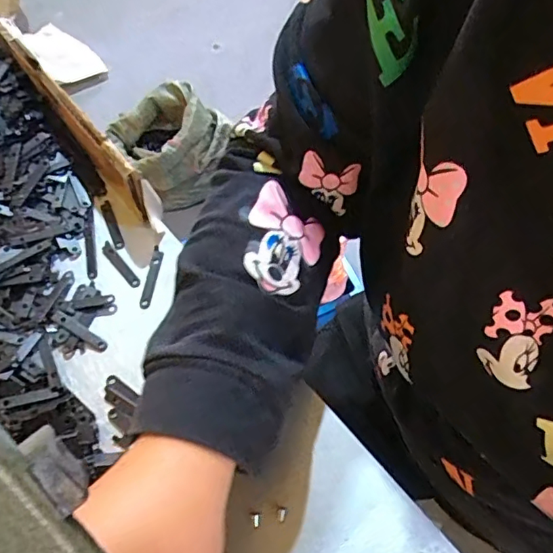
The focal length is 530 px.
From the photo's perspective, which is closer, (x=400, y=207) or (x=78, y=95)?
(x=400, y=207)

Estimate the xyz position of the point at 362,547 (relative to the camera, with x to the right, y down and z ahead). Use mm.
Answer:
(49, 156, 309)

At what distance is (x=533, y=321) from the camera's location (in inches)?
10.26

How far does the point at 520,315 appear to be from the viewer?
260 millimetres

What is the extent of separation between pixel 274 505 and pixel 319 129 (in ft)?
0.741

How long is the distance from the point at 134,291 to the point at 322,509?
210mm

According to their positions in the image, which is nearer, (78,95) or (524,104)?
(524,104)

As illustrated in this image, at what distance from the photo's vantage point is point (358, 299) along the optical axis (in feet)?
1.975

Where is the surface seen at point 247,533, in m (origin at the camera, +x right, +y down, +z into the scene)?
(-0.017, 0.152, 0.317)

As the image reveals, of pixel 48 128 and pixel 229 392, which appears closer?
pixel 229 392

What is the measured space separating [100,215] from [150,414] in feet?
0.745

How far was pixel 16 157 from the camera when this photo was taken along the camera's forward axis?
1.575 ft

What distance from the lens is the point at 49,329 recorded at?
40.3 cm

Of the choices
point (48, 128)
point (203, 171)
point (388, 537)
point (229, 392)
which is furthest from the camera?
point (203, 171)

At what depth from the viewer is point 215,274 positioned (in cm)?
30.7

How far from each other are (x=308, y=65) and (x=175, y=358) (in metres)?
0.179

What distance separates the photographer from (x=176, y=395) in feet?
0.920

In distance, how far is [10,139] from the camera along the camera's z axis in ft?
1.597

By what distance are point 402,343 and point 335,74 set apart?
0.161m

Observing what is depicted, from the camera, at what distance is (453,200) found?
24.7cm

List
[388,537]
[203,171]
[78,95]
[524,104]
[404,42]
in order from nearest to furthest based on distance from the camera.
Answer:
1. [524,104]
2. [404,42]
3. [388,537]
4. [203,171]
5. [78,95]

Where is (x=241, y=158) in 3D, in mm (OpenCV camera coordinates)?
(-23, -76, 346)

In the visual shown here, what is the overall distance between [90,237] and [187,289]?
0.565 feet
